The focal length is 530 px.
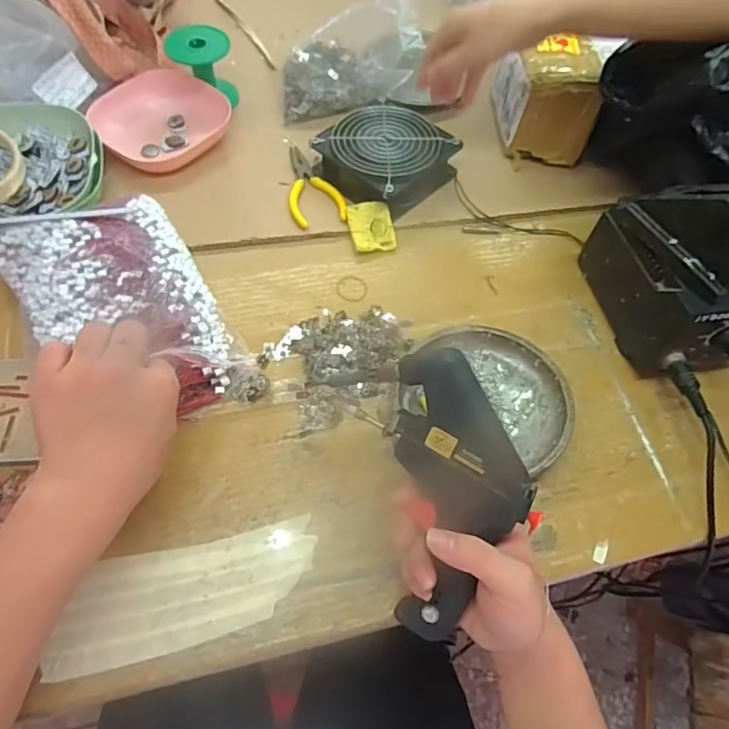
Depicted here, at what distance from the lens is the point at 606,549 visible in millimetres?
399

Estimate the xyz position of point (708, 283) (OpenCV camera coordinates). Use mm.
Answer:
(260, -61, 399)

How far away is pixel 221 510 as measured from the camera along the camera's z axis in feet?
1.31

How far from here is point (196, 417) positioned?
1.433 ft

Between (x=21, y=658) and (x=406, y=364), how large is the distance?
272mm

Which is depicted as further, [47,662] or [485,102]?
[485,102]

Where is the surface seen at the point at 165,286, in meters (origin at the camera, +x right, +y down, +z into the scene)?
(-0.168, -0.066, 0.445)

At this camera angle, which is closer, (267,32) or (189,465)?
(189,465)

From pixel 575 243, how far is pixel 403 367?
0.32 meters

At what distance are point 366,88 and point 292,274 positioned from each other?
0.897 ft

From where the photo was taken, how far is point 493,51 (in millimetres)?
474

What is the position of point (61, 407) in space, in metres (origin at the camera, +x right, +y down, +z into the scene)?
(-0.186, 0.026, 0.323)

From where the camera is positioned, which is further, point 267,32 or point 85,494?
point 267,32

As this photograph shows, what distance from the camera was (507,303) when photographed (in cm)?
51.3

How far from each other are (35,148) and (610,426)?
610 mm

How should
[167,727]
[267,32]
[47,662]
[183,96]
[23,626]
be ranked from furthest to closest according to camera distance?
[267,32]
[183,96]
[167,727]
[47,662]
[23,626]

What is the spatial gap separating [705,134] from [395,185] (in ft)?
0.87

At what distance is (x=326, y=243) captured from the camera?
53.4 centimetres

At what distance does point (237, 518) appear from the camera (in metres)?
0.40

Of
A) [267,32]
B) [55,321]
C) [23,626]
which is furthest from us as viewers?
[267,32]

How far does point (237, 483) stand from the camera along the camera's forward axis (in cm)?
41.2

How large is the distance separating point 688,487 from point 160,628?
0.41m

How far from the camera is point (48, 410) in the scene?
32.4 centimetres
